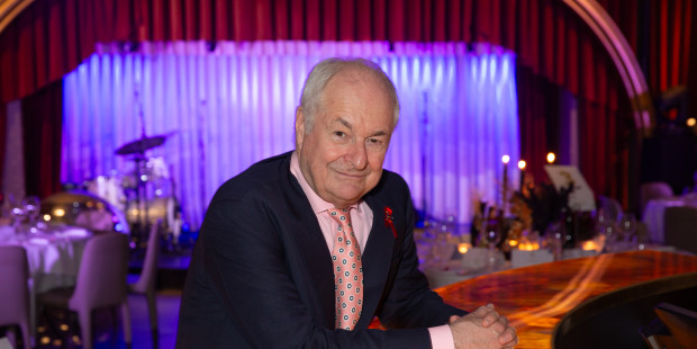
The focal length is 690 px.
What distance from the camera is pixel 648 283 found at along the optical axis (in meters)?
2.02

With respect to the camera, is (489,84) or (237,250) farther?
(489,84)

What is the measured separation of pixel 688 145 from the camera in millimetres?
8148

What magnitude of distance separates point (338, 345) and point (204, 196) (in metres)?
8.07

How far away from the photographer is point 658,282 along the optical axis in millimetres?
2053

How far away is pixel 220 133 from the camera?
934 cm

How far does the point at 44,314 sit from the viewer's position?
239 inches

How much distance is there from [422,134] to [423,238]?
5173mm

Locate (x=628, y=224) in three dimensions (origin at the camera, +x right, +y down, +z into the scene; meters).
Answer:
(1.69, 0.30, 4.16)

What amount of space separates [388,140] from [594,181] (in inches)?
329

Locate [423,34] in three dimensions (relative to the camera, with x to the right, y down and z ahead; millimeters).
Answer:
(977, -1829, 8992)

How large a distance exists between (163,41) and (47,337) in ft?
15.0

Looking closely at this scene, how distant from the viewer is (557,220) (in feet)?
13.3

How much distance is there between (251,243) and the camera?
4.78 ft

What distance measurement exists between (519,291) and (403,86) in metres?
7.54

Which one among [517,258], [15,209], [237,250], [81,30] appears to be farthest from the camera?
[81,30]

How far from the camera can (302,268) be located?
1.54m

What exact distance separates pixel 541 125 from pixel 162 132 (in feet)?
16.8

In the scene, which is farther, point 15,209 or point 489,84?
point 489,84

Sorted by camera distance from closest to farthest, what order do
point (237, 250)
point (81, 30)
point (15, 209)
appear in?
point (237, 250) < point (15, 209) < point (81, 30)

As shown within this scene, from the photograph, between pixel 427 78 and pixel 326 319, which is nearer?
pixel 326 319

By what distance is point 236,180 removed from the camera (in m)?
1.57

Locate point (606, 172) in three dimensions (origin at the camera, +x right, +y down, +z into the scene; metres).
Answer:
(3.50, -0.02, 9.34)
